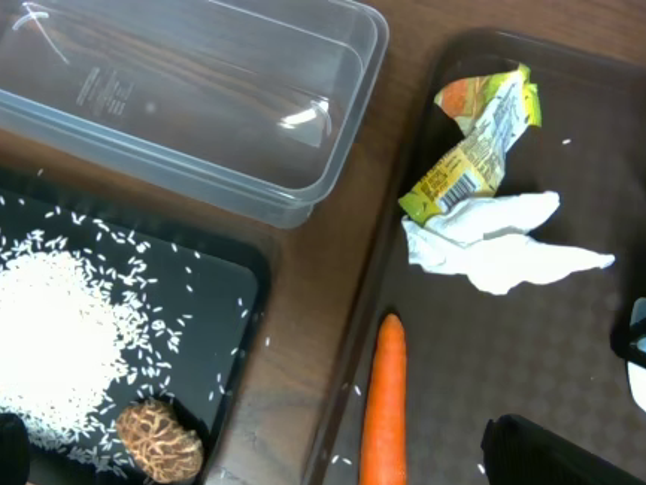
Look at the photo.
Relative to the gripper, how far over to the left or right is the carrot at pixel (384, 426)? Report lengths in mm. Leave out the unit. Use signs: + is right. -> 81
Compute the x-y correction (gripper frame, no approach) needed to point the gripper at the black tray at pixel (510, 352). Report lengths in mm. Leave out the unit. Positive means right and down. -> (176, 129)
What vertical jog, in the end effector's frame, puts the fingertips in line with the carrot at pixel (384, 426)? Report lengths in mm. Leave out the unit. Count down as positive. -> 157
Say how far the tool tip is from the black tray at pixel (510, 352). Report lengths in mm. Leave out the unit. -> 301
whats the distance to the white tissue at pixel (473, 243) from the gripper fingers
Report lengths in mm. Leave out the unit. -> 277
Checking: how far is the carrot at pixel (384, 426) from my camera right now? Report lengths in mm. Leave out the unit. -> 314
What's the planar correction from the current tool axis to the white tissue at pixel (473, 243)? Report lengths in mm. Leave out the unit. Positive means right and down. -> (144, 56)
